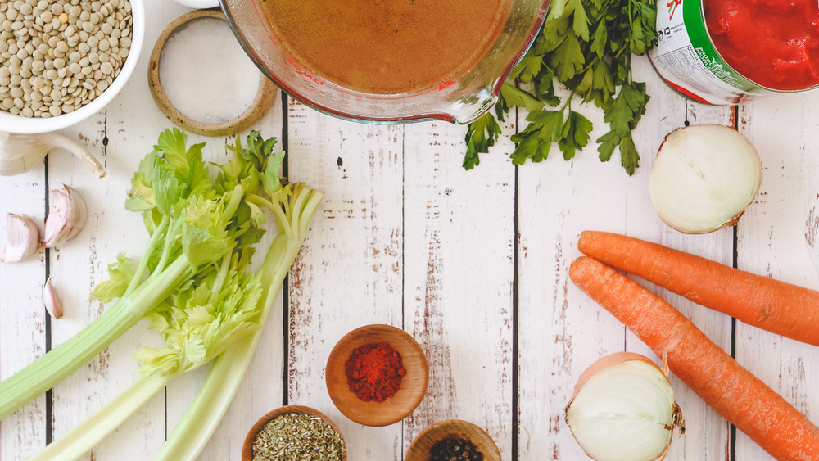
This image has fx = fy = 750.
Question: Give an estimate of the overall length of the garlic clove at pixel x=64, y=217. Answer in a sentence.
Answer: My estimate is 4.0 cm.

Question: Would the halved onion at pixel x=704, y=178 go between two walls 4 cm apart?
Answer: nope

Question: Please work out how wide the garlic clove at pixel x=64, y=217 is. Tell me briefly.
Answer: 2.5 cm or so.

